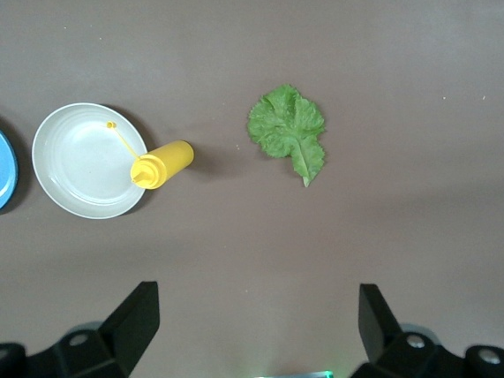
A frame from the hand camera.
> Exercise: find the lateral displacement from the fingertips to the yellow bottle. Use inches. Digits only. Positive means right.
-6.1
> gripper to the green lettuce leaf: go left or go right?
right
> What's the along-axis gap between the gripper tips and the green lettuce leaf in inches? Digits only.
16.0
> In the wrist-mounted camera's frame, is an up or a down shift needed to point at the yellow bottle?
up
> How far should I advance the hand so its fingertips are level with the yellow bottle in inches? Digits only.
11.2
